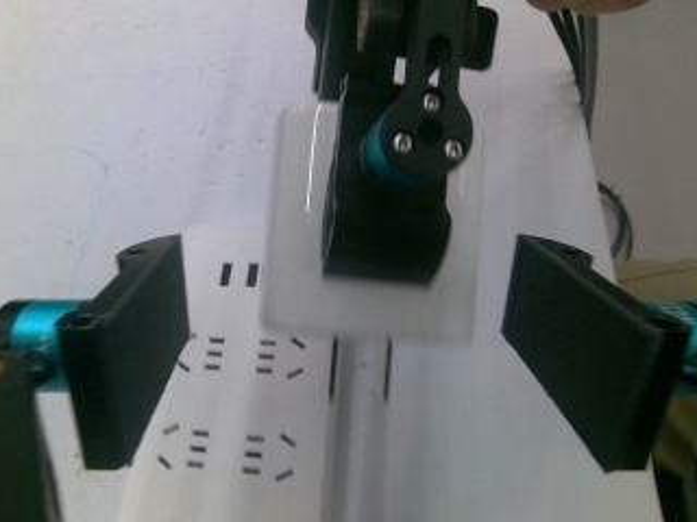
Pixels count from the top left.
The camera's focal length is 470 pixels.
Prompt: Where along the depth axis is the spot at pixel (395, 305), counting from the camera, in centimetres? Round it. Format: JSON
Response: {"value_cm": 14}

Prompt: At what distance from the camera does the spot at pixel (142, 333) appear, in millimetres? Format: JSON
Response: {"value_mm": 83}

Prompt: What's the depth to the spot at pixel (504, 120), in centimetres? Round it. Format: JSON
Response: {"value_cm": 29}

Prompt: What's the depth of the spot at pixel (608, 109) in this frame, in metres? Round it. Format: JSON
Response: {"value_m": 1.10}

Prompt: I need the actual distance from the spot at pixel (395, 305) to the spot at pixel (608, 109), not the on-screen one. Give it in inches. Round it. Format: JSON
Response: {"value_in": 46}

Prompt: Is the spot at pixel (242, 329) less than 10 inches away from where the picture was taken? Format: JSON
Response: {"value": true}

